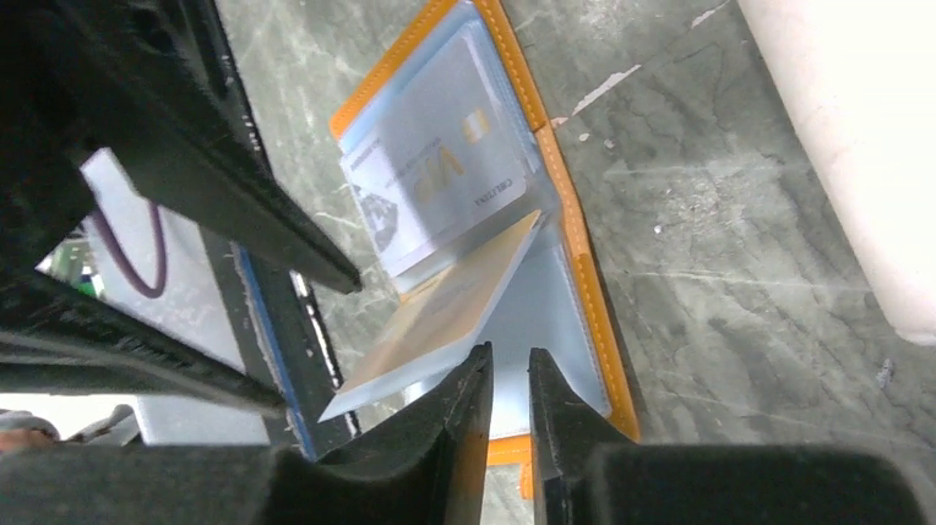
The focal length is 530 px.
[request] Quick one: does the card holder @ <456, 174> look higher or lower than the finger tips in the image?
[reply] Higher
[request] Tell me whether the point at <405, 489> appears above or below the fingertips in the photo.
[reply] Below
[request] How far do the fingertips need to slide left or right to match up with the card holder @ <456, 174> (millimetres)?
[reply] Left 20 millimetres
